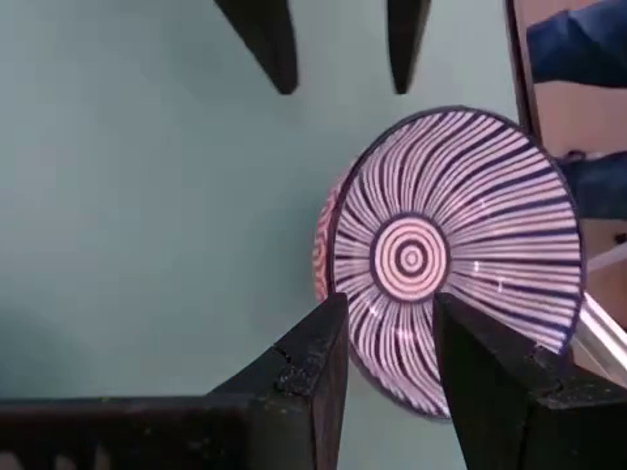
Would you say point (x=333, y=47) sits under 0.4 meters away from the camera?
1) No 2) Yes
2) Yes

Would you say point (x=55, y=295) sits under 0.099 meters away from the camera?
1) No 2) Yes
1) No

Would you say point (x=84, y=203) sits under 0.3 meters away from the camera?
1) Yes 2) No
1) Yes

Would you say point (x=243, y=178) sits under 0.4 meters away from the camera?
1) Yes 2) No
1) Yes

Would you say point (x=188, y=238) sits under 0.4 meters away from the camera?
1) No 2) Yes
2) Yes

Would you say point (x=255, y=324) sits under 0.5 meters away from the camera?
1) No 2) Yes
2) Yes

